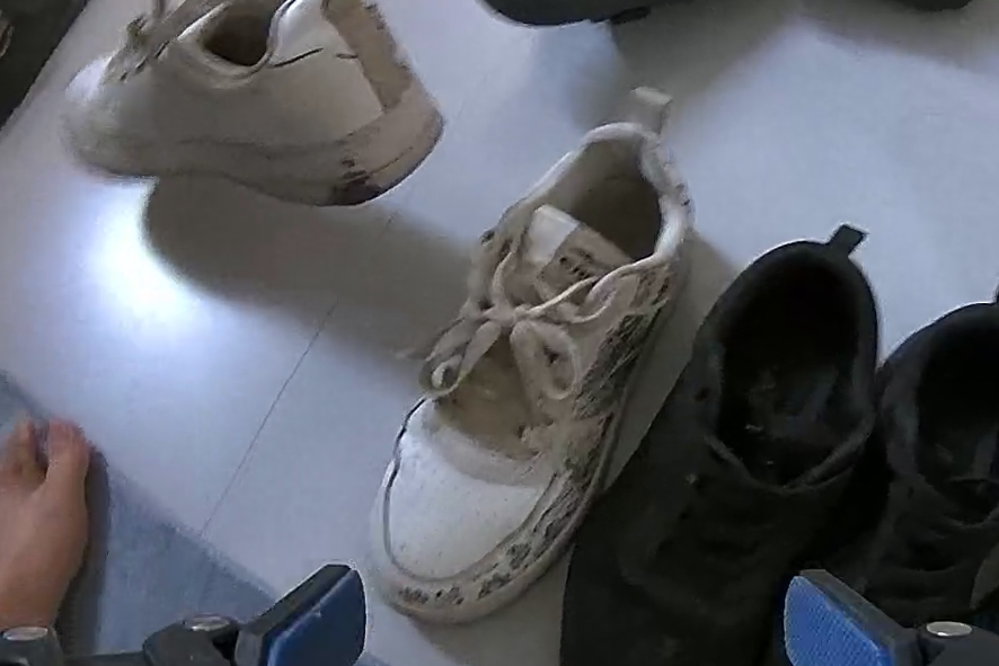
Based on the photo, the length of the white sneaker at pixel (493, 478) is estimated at 28.1 cm.
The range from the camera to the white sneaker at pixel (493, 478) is 42.2 cm.
